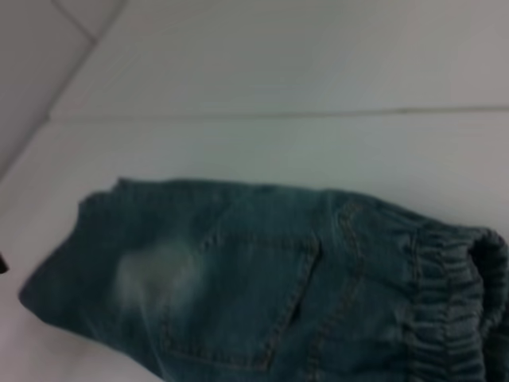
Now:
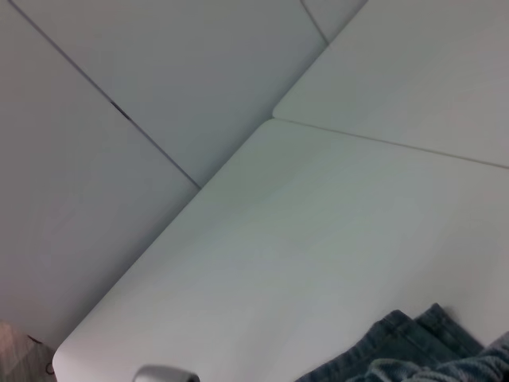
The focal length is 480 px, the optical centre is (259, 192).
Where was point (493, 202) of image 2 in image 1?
[231, 147]
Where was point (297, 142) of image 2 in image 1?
[70, 136]
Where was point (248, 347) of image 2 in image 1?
[31, 348]
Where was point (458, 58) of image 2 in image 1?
[200, 31]
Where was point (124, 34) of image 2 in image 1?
out of view
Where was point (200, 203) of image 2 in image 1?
out of view
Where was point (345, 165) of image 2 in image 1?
[115, 146]
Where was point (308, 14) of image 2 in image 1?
[63, 10]
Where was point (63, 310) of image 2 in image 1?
out of view
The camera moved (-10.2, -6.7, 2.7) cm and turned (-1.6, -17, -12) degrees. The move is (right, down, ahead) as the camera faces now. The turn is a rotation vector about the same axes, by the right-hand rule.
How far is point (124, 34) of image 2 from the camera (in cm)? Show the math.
Match in image 1: out of view, so can't triangulate
Estimated depth: about 77.4 cm
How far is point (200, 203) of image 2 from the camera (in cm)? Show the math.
Match in image 1: out of view, so can't triangulate
Estimated depth: about 88.1 cm
